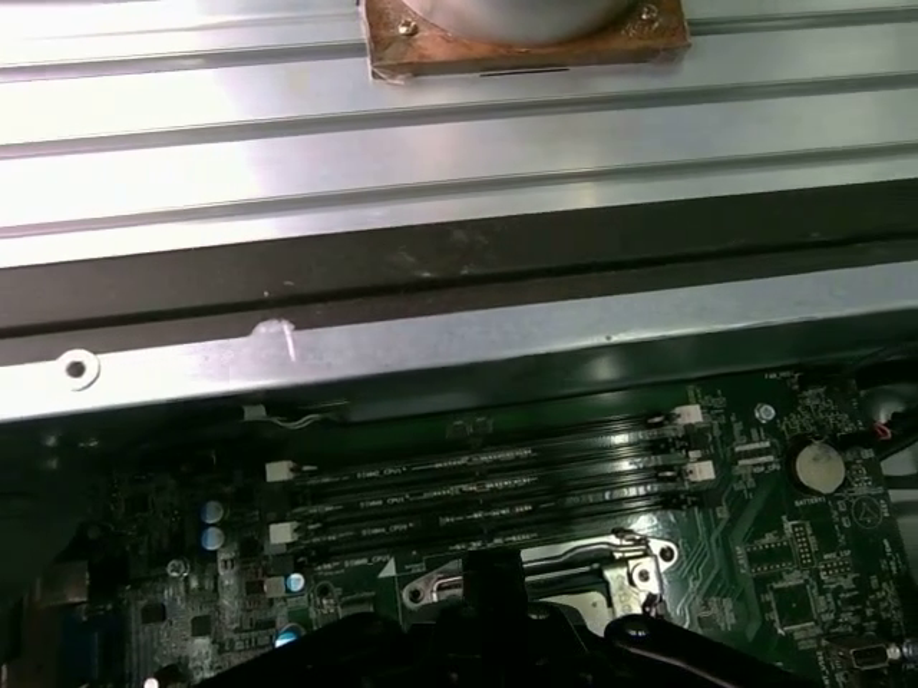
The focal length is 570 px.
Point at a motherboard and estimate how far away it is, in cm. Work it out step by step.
Position in the image: (709, 505)
Opposite edges: (88, 528), (897, 528)
Size in pixels = 897 − 88 = 809 px
Real size ≈ 30.6 cm
Distance from the camera = focal length × real size ÷ size in pixels = 570 × 30.6 ÷ 809 = 21.6 cm
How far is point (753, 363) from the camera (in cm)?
21.8
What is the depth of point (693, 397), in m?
0.229
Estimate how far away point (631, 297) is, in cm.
7.4
